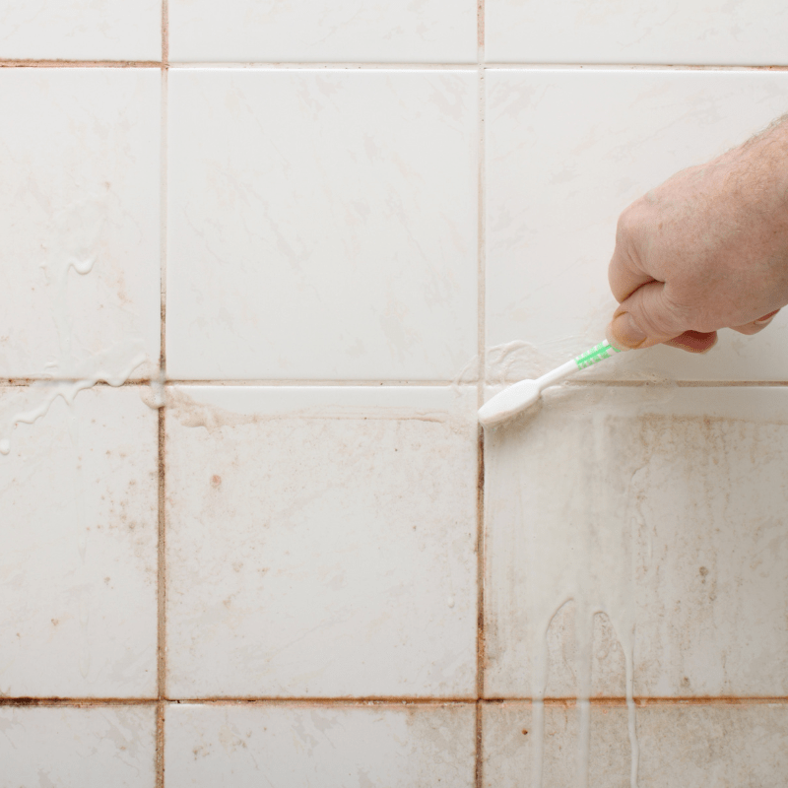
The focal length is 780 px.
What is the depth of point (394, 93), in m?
0.382
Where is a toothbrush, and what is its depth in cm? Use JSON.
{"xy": [536, 386], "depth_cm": 37.5}
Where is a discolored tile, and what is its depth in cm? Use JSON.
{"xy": [641, 545], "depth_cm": 38.2}
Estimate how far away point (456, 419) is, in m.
0.384
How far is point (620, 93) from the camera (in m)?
0.383
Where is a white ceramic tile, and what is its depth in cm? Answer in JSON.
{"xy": [584, 200], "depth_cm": 38.5}
